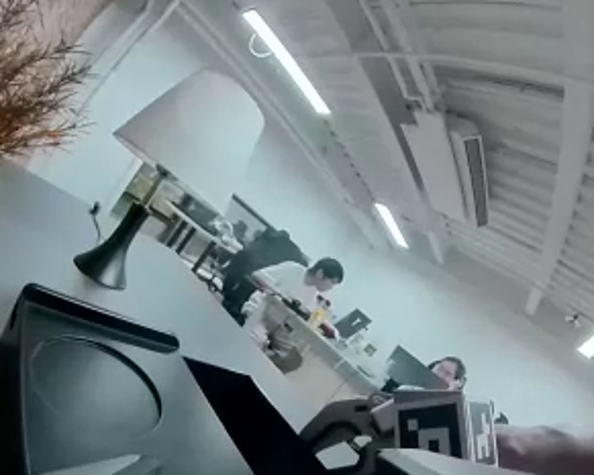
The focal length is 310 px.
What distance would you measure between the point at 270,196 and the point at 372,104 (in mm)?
1833

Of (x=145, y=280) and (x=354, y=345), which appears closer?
(x=145, y=280)

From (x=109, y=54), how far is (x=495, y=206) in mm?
4292

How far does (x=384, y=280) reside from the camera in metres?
4.60

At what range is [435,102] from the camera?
2.41 m

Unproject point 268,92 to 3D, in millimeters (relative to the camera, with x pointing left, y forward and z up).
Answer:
(289, 3317, 1599)

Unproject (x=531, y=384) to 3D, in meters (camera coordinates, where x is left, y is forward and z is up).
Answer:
(-3.201, 3.335, -1.807)

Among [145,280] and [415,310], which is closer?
[145,280]

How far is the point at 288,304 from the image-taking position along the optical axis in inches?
72.61

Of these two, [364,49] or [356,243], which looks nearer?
[364,49]

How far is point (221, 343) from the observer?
55.8cm

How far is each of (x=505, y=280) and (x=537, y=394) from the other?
1668 mm

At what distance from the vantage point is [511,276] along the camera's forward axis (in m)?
3.89

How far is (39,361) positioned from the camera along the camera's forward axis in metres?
0.12

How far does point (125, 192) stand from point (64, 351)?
3.69 meters

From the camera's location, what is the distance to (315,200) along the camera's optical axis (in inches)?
181.08

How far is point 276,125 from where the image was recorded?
12.964 ft

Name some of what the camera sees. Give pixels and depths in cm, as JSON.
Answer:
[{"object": "round well", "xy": [82, 398], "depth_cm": 12.6}]
